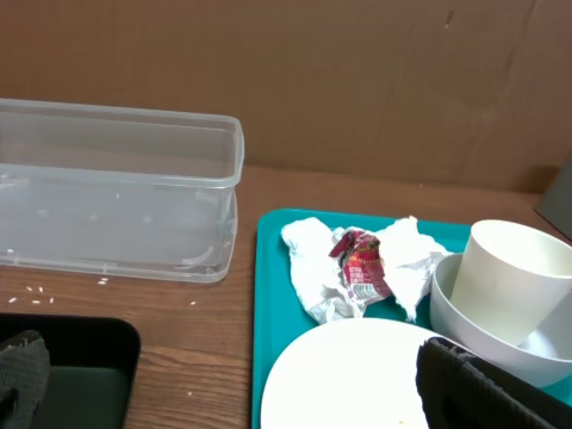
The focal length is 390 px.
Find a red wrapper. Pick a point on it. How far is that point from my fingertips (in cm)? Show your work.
Where the fingertips would meet: pixel (232, 352), depth ~ 9.5 cm
Red wrapper: pixel (356, 249), depth ~ 36.3 cm
Forward = object depth - fingertip depth = 36.3 - 9.5 = 26.8 cm
Right of the fingertips ~ 11.4 cm
Down from the fingertips ~ -0.2 cm
Distance = sqrt(forward**2 + right**2 + down**2) = sqrt(26.8**2 + 11.4**2 + (-0.2)**2) = 29.1 cm
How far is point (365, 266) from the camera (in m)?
0.351
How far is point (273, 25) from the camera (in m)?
0.512
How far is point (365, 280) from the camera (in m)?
0.339
